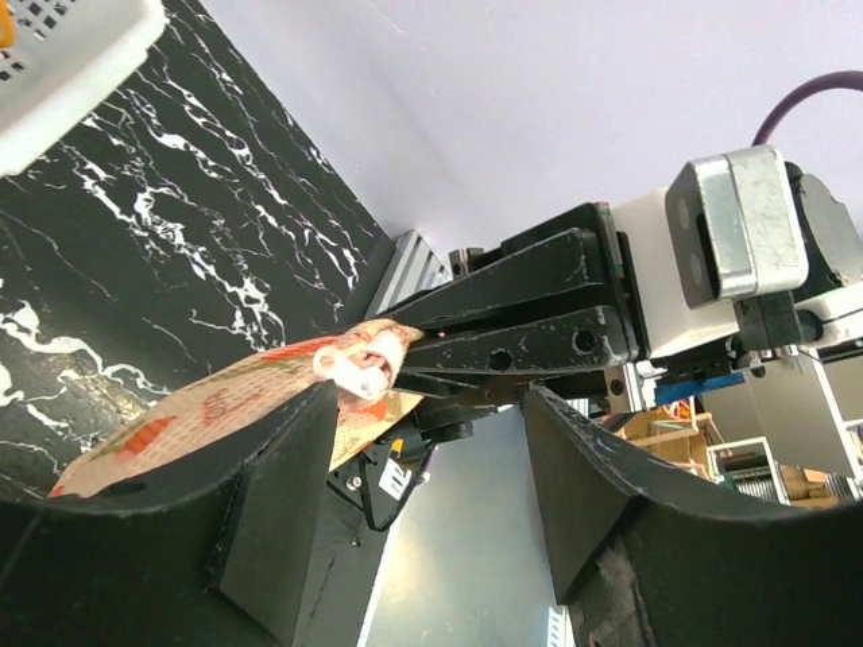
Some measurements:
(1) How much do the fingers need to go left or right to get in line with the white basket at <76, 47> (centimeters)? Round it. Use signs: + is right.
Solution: -26
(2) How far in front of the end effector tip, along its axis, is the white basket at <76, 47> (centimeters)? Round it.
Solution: 31
